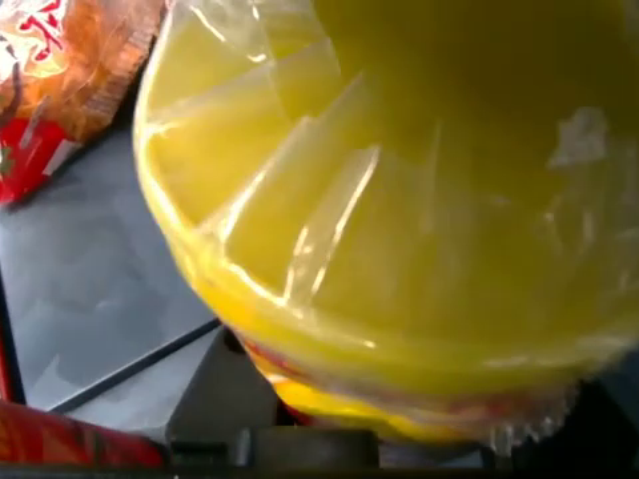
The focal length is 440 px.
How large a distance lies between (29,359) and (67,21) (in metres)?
0.203

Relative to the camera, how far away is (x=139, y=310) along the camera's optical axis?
27.2 centimetres

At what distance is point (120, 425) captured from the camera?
0.236 m

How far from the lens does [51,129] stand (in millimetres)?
322

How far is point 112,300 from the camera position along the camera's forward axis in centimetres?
27.7

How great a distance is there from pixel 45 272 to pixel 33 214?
0.173 feet

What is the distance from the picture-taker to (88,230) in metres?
0.306

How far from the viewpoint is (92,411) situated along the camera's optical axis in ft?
0.792

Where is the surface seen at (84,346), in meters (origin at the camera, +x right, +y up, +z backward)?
(-0.137, -0.063, -0.262)

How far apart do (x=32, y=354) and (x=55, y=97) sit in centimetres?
17.1

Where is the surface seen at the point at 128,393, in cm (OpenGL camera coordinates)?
(-10.5, -8.5, -24.6)

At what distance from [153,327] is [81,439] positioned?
0.092 m

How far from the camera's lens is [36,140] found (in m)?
0.320

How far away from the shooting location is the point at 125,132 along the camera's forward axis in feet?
1.157

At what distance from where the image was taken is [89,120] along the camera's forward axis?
33.1 centimetres

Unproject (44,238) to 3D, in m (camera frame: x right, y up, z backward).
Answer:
(-0.186, 0.000, -0.305)

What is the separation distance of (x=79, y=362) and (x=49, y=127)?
17.2 centimetres
